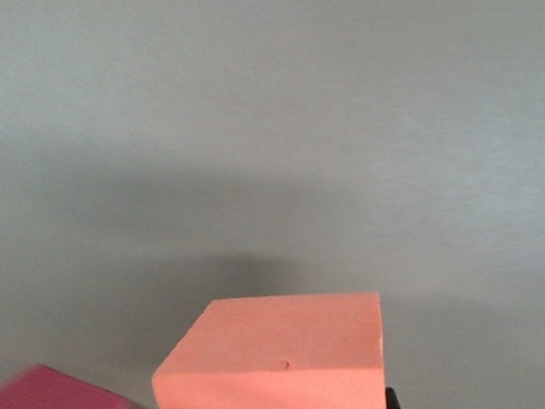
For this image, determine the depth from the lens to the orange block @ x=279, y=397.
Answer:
0.117 m
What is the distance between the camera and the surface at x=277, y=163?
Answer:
0.258 m
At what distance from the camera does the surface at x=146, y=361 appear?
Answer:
0.274 m
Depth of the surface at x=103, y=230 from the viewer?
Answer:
0.274 m
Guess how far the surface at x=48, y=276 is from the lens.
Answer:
0.279 m
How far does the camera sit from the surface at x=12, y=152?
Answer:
0.279 m
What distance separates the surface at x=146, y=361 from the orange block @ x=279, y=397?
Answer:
0.179 m
